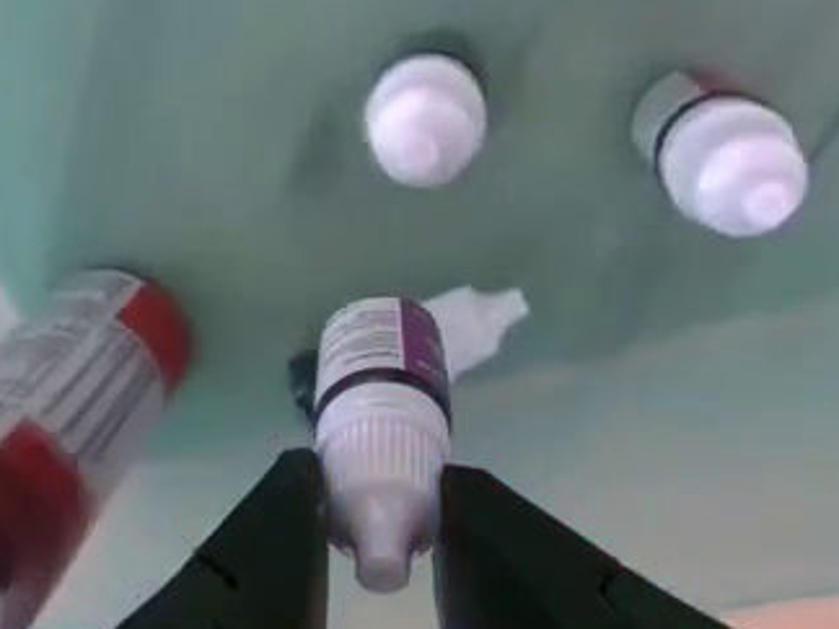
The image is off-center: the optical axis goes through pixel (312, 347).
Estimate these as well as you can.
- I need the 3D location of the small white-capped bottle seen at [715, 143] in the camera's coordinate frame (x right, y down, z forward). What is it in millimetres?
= (56, -28, 115)
